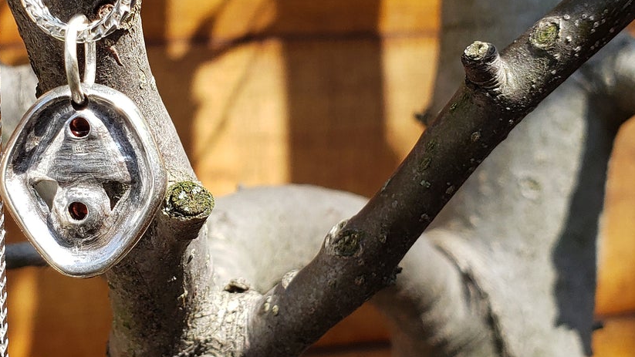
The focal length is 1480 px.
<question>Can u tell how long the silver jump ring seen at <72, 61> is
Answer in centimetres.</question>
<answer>1.1 centimetres</answer>
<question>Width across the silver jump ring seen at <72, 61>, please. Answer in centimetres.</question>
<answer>0.4 centimetres</answer>
